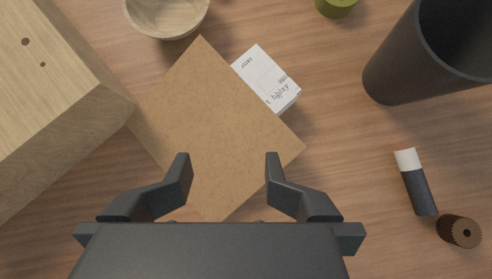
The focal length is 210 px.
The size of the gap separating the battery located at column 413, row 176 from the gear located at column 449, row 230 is 12 mm.
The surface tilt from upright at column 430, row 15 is 8°.
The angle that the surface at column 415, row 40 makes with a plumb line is 8°.
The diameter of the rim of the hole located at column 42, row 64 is 4 mm.
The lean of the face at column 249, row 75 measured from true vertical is 90°.
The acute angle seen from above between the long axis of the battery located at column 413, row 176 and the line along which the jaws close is 77°.
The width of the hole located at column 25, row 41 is 7 mm.
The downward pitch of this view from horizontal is 82°.
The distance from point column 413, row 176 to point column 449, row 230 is 57 mm.
